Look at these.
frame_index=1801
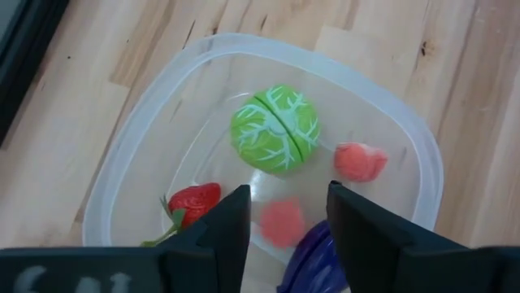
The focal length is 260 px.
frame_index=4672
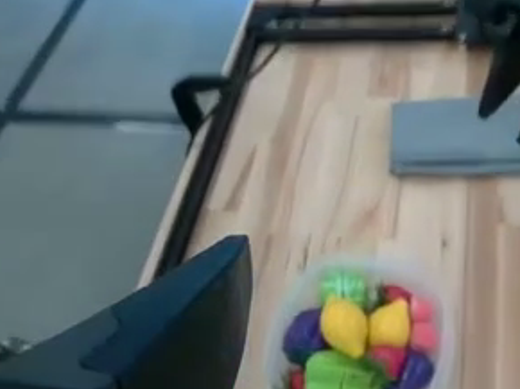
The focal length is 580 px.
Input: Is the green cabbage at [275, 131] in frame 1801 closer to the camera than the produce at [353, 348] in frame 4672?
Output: Yes.
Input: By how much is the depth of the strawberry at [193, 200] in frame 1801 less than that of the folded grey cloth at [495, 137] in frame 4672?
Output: 54.8 cm.
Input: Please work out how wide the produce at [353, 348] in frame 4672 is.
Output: Approx. 4.1 cm.
